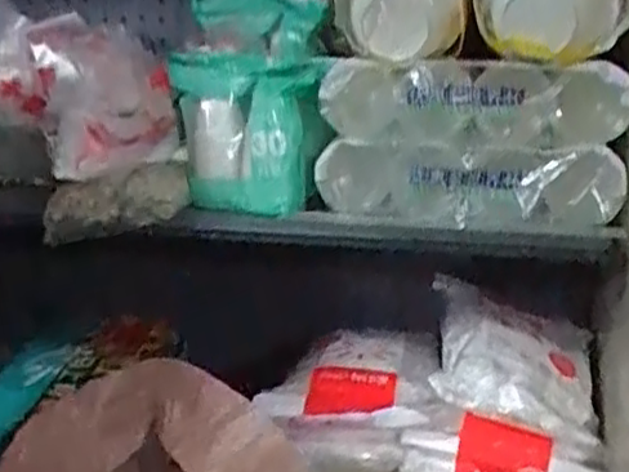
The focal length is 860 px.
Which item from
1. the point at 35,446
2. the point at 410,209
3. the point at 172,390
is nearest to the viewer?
the point at 35,446

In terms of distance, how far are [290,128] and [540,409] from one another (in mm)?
360

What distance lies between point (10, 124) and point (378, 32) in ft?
1.36

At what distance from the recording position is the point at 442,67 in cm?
77.6

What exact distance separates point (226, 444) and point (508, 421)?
0.938ft

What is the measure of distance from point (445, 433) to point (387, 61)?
0.38 metres

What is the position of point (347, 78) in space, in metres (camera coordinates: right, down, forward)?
(0.031, -0.149, 0.814)

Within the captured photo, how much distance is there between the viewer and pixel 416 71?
0.77 meters

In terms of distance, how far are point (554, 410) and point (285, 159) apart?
35.3 cm

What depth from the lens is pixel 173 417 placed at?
29.24 inches

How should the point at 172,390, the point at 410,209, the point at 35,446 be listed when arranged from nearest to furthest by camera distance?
the point at 35,446 < the point at 172,390 < the point at 410,209

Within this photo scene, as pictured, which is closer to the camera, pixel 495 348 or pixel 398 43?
pixel 398 43

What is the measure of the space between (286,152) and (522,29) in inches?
9.59

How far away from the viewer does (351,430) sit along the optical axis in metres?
0.86

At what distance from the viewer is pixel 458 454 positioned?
878 mm

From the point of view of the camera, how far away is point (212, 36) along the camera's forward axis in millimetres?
859

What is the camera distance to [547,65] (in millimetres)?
779

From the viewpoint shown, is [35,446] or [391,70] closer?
[35,446]

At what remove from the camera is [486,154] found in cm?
79.9

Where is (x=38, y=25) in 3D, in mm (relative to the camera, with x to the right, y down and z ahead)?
(-324, -247, 997)

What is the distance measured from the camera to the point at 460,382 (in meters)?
0.85

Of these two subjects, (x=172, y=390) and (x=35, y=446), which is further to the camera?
(x=172, y=390)

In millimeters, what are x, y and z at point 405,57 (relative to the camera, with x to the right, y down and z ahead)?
(85, -168, 811)
